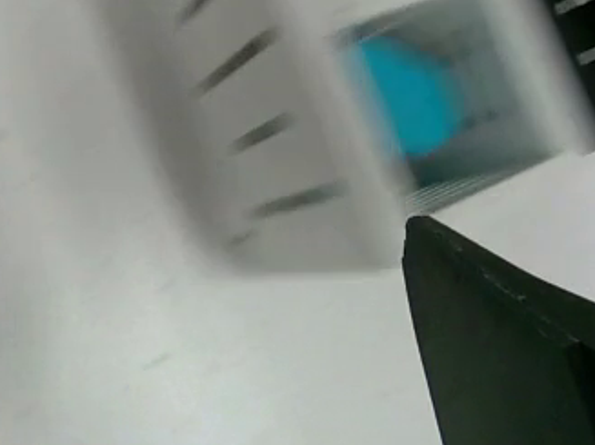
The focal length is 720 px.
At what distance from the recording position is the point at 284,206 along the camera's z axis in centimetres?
31.1

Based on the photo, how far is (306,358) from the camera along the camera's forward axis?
14.71 inches

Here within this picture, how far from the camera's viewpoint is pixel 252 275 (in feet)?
1.196

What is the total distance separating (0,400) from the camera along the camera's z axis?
0.311 m

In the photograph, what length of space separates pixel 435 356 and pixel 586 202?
362 millimetres

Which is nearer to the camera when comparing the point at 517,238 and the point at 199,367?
the point at 199,367

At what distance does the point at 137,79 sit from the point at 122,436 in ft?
0.554

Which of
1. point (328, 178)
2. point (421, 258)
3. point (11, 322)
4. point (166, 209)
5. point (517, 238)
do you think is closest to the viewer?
point (421, 258)

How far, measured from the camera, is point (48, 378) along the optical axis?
12.60 inches

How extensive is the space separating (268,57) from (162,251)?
120 mm

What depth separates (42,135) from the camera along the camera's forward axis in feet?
1.067

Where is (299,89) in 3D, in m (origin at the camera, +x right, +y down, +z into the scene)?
(0.000, -0.049, 0.263)

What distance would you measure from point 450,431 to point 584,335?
0.045 metres

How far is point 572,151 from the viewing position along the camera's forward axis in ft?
0.937

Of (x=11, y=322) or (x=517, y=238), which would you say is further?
(x=517, y=238)

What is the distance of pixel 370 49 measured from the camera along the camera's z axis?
29.7 cm

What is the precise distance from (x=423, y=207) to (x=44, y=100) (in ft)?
0.601

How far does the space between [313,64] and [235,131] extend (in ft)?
0.278

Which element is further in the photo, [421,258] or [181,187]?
[181,187]

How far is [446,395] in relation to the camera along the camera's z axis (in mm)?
129

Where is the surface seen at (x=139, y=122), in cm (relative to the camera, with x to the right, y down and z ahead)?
(-7.8, -4.9, 34.5)

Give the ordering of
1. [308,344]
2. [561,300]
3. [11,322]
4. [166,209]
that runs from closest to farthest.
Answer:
1. [561,300]
2. [11,322]
3. [166,209]
4. [308,344]

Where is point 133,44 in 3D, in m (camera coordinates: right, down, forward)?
(-0.082, -0.089, 0.346)
